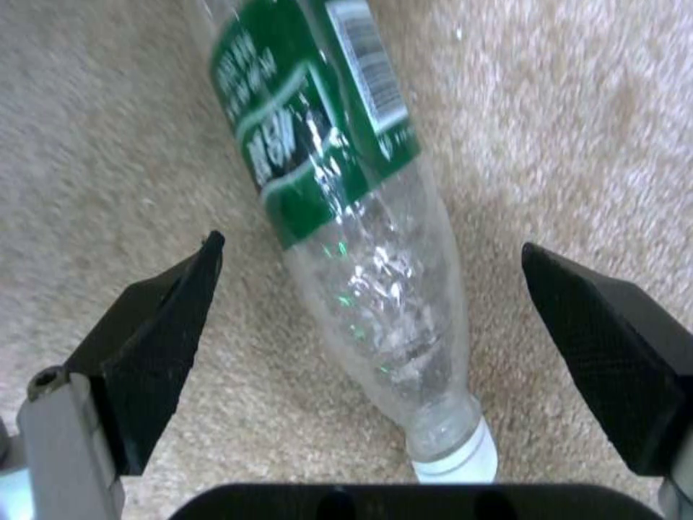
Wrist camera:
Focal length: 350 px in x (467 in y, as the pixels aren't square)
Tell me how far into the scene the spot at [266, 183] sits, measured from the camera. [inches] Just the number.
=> 4.5
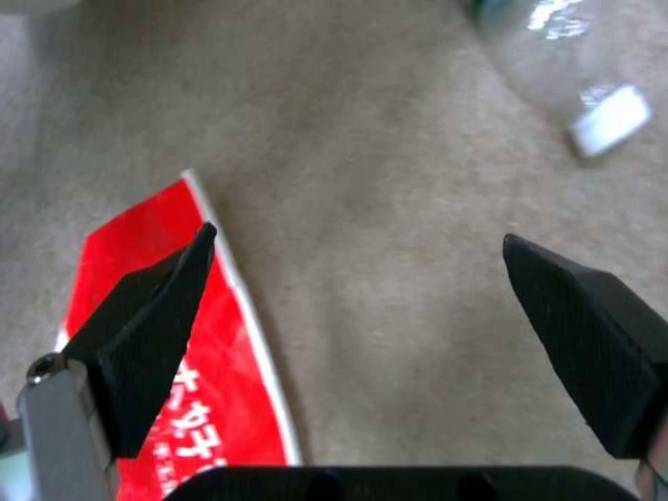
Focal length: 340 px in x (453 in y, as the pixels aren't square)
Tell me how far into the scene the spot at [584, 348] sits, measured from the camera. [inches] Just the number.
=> 3.3
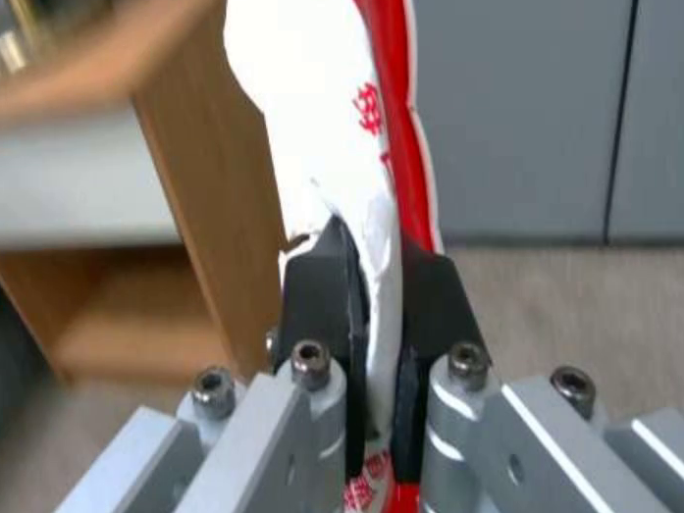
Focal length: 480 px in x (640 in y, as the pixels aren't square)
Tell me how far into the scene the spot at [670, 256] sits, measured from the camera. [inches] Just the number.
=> 30.3
